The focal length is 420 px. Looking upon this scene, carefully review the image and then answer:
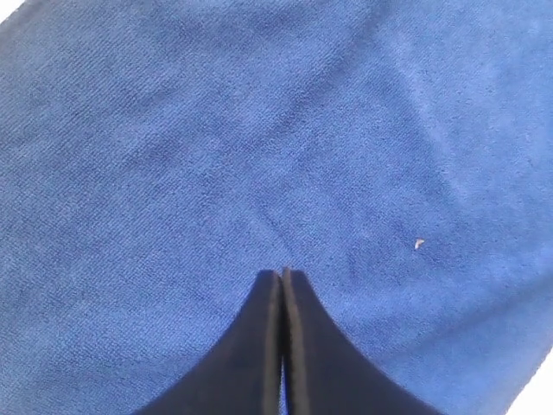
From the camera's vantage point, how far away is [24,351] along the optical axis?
6.48 inches

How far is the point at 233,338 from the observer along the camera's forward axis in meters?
0.081

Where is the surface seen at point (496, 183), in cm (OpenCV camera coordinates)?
(10.6, -0.2, 20.6)

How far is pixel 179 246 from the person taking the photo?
0.176 m

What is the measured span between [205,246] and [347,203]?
66 millimetres

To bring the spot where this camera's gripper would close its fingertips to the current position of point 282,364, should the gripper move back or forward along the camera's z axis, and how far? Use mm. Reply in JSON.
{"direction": "back", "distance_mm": 25}

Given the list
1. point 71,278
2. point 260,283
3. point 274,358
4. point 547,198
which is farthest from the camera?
point 547,198

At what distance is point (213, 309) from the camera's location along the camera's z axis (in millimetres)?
179

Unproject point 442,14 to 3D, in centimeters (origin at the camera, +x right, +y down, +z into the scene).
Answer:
(7.8, -8.0, 19.8)

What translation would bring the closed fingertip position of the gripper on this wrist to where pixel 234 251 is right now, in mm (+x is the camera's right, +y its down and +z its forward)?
(-19, -5, 60)

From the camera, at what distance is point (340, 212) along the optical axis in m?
0.192

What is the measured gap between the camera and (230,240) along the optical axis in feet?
0.590

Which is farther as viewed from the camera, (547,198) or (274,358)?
(547,198)

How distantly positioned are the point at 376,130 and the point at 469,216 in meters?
0.062

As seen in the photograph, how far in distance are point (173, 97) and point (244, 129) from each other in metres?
0.031

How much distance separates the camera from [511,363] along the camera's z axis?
8.10 inches

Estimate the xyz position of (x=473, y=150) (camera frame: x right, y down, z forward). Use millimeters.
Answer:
(95, -18, 205)

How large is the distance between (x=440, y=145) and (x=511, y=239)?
5.8 cm

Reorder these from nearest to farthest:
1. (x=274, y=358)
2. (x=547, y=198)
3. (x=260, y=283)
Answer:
(x=274, y=358) < (x=260, y=283) < (x=547, y=198)

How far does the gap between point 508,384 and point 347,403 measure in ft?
0.607

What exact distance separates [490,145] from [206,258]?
0.145 m

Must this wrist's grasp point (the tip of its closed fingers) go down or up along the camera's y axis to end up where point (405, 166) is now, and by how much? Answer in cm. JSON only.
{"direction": "up", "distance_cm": 4.2}

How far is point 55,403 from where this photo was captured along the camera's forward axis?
0.554 ft

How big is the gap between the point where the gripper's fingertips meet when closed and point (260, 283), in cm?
1.7

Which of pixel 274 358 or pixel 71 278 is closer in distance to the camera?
pixel 274 358

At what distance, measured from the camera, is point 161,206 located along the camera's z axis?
0.175 meters
